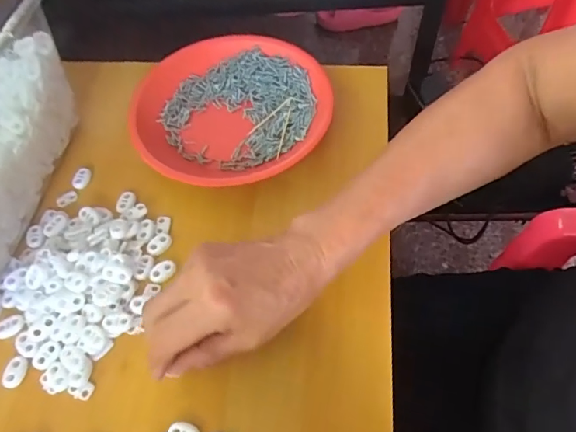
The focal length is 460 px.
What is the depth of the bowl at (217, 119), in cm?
46.0
